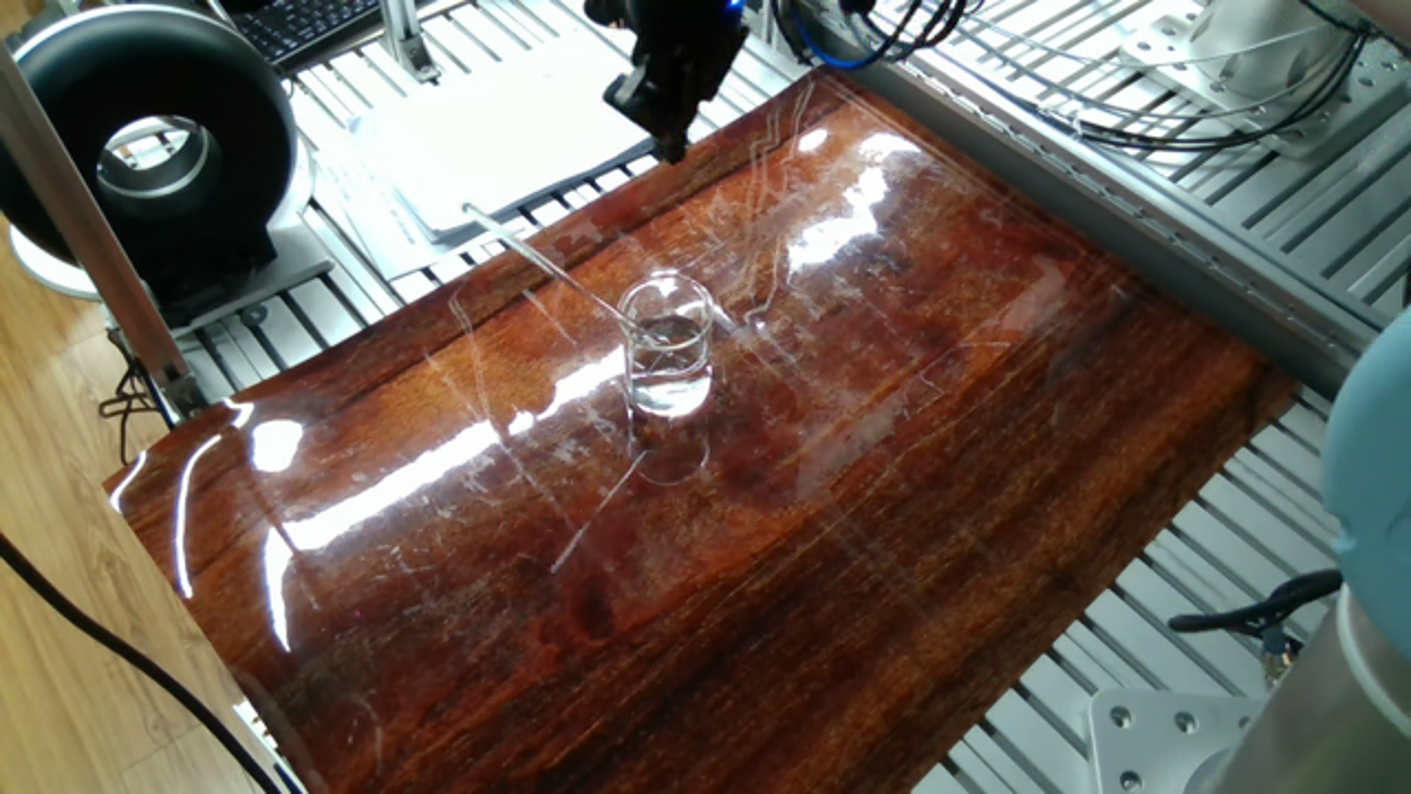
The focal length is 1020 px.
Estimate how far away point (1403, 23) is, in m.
0.352
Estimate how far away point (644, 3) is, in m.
0.629
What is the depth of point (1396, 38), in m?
0.360
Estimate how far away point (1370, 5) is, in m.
0.360
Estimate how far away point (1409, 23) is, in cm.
34.9
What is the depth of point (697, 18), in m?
0.626
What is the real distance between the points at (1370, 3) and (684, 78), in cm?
41.4
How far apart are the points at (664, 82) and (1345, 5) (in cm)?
41.1
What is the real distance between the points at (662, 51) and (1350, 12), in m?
0.395
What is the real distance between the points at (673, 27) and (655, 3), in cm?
1.8
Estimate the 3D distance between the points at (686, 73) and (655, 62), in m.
0.030
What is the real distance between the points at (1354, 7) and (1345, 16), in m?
0.011
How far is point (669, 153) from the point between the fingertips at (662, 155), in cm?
1.9
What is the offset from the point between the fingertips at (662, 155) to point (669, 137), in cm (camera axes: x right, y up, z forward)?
0.6, 0.6, -3.0
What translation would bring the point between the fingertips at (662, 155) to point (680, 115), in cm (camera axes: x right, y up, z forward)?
1.4, 2.0, -3.8
